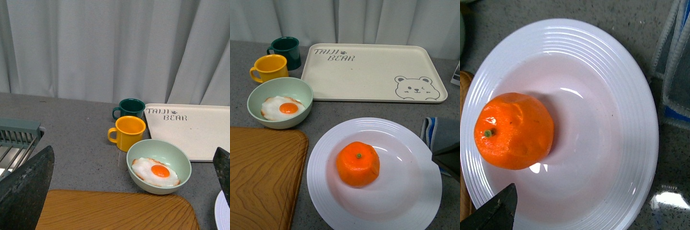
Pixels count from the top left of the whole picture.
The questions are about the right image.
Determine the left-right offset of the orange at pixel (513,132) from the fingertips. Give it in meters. I'd say 0.07 m left.
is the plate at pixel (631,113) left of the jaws no
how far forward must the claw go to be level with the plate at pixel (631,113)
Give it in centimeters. 8 cm in the pointing direction.
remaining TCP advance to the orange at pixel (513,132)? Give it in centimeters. The orange at pixel (513,132) is 9 cm ahead.
